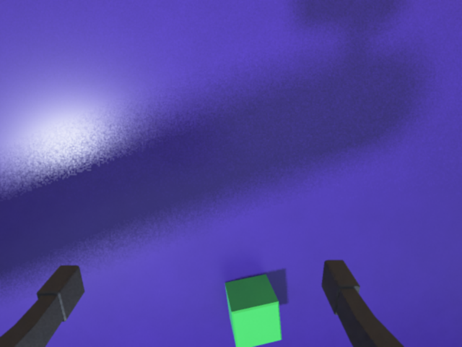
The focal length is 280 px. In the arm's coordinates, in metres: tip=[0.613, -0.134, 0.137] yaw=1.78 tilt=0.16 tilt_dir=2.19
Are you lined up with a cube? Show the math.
Cube: pixel (253, 311)
Where the gripper would land: (192, 178)
Gap right in the picture ≈ 0.050 m
Gap up in the picture ≈ -0.117 m
Picture right, in the arm's axes = (cos(yaw), sin(yaw)) = (cos(1.78), sin(1.78)) = (-0.208, 0.978)
Picture up, in the arm's axes = (-sin(yaw), cos(yaw)) = (-0.978, -0.208)
Move = gap right × picture right + gap up × picture up = 0.050 × (-0.208, 0.978) + (-0.117) × (-0.978, -0.208) = (0.104, 0.073) m
Target = tip + move = (0.613, -0.134) + (0.104, 0.073) = (0.717, -0.061) m
Length of the move = √(0.104² + 0.073²) = 0.127 m
Lined up (within 0.02 m)? 0.127 ≥ 0.02, so no
